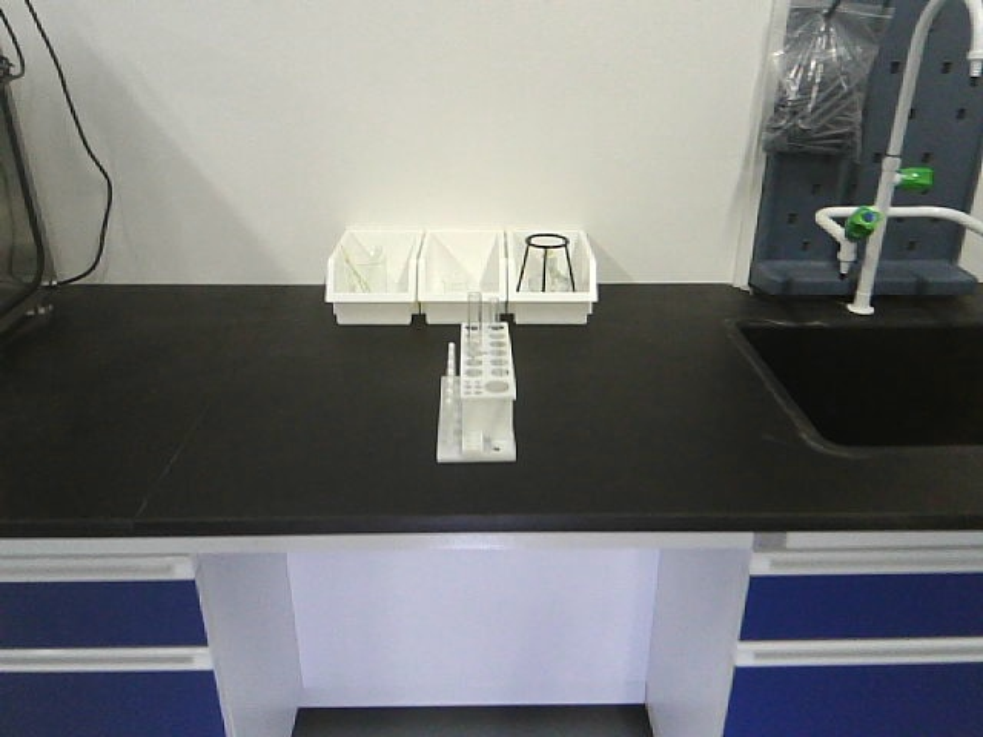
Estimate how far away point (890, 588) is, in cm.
98.8
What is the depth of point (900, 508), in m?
0.922
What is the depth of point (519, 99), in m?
1.407
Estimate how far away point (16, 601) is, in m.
0.968
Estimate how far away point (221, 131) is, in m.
1.453
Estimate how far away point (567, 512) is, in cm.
90.9
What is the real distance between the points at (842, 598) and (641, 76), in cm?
95.5
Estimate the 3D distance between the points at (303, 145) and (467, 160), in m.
0.317
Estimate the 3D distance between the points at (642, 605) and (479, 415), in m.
0.666
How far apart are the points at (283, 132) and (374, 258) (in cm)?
29.2
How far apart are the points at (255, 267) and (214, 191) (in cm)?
16.7
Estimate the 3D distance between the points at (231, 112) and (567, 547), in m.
1.033
